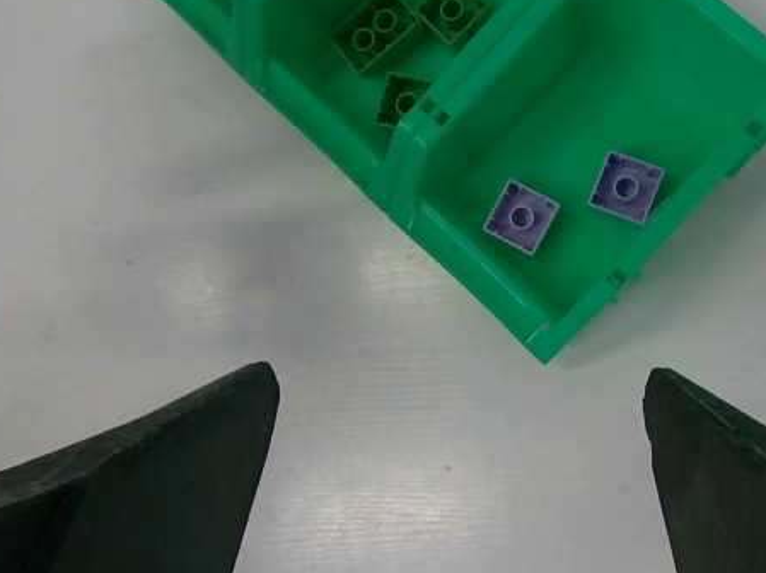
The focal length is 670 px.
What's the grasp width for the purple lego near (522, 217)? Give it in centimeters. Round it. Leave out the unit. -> 3
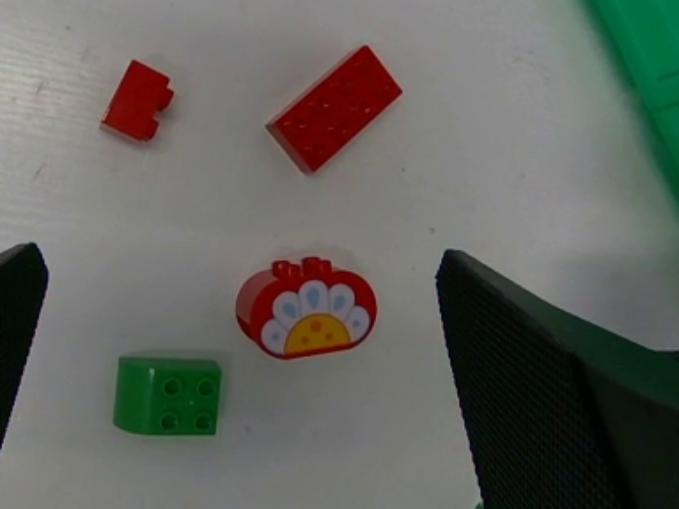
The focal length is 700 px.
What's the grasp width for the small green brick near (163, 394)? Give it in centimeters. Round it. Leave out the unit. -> 3
